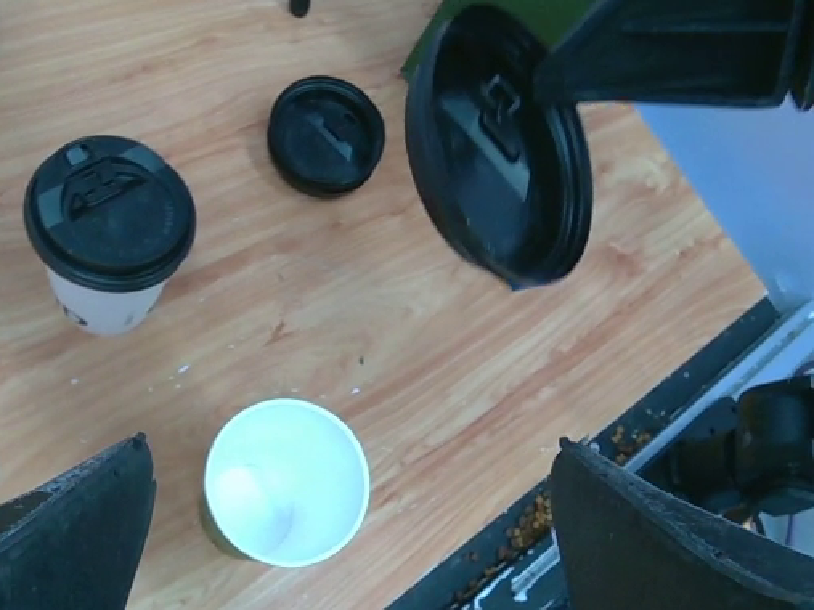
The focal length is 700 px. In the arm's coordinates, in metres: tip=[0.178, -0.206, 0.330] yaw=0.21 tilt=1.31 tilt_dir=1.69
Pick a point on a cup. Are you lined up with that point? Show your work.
Cup: at (286, 474)
Going straight down, the gripper lands at: (174, 589)
Error right in the picture ≈ 0.063 m
Error up in the picture ≈ 0.075 m
Picture right, in the arm's axes = (cos(yaw), sin(yaw)) = (cos(0.21), sin(0.21)) = (0.978, 0.208)
Picture up, in the arm's axes = (-sin(yaw), cos(yaw)) = (-0.208, 0.978)
Move = error right * picture right + error up * picture up = 0.063 * (0.978, 0.208) + 0.075 * (-0.208, 0.978) = (0.046, 0.086) m
New position = tip + move = (0.178, -0.206) + (0.046, 0.086) = (0.224, -0.120) m
Length of the move = sqrt(0.046^2 + 0.086^2) = 0.098 m
Lined up (within 0.02 m)? 0.098 >= 0.02, so no
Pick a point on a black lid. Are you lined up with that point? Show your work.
Black lid: at (106, 198)
Going straight down, the gripper lands at: (174, 589)
Error right in the picture ≈ -0.070 m
Error up in the picture ≈ 0.189 m
Picture right, in the arm's axes = (cos(yaw), sin(yaw)) = (cos(0.21), sin(0.21)) = (0.978, 0.208)
Picture up, in the arm's axes = (-sin(yaw), cos(yaw)) = (-0.208, 0.978)
Move = error right * picture right + error up * picture up = -0.070 * (0.978, 0.208) + 0.189 * (-0.208, 0.978) = (-0.108, 0.170) m
New position = tip + move = (0.178, -0.206) + (-0.108, 0.170) = (0.070, -0.036) m
Length of the move = sqrt((-0.108)^2 + 0.170^2) = 0.201 m
Lined up (within 0.02 m)? 0.201 >= 0.02, so no
